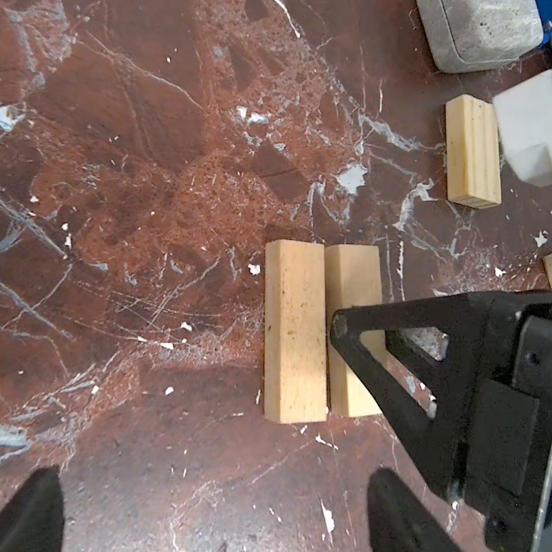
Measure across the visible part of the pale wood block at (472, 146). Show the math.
Real size: about 6.3 cm
Endpoints: (470, 97), (475, 207)
Apparent size = sqrt((475 - 470)^2 + (207 - 97)^2) = 110 px
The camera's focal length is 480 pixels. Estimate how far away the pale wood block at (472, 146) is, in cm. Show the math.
Distance = focal length * real size / apparent size = 480 * 6.3 / 110 = 27.5 cm
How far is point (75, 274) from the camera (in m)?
0.194
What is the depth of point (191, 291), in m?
0.213
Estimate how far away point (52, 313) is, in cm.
18.9
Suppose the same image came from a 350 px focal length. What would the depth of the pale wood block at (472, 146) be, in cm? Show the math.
Distance = focal length * real size / apparent size = 350 * 6.3 / 110 = 20.0 cm
